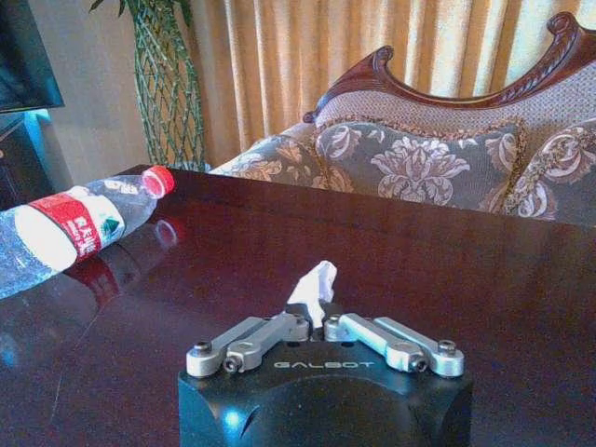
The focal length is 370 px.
**Question:** Which one is closer to the lens, pixel (112, 201) or pixel (394, 87), in this image?
**Answer:** pixel (112, 201)

**Question:** Q: distance between the bottle at (70, 224) and pixel (321, 137)?
**Answer:** 1162 mm

**Question:** Would you say the bottle at (70, 224) or pixel (321, 137) is farther from the camera?
**Answer:** pixel (321, 137)

